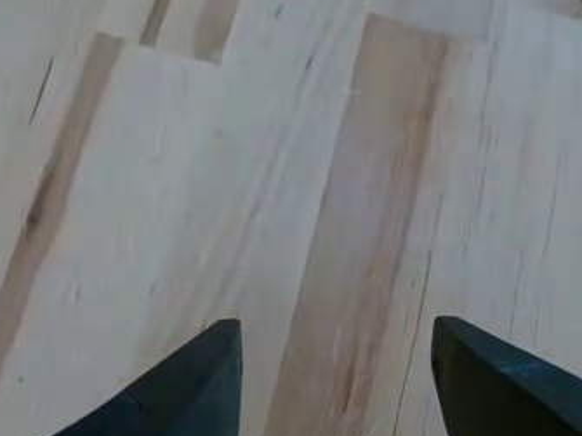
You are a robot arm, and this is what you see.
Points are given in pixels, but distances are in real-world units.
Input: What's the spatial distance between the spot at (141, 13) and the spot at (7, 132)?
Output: 6.0 cm
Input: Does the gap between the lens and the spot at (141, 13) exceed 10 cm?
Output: Yes
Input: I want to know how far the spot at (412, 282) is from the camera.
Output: 17.8 cm
